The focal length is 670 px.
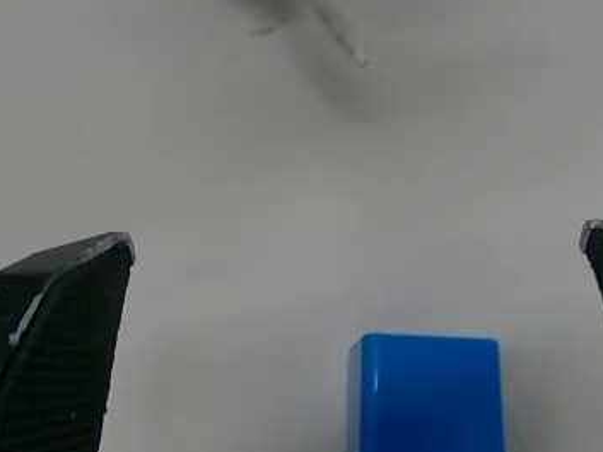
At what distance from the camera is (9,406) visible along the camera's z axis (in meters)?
0.062

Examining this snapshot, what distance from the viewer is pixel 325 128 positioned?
0.575 feet

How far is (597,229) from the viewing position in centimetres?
10.0

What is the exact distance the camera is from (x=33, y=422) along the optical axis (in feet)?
0.220

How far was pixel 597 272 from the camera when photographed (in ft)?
0.337

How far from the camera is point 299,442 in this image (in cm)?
14.4

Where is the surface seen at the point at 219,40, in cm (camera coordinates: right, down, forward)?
(-2.3, -5.2, 18.3)

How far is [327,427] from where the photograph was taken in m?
0.146

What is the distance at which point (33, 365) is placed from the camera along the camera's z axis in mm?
67

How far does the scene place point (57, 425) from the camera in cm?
7.3

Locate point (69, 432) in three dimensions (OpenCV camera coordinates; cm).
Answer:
(-2.7, 2.4, 7.7)

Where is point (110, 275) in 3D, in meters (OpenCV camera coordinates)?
(-0.027, 0.007, 0.094)
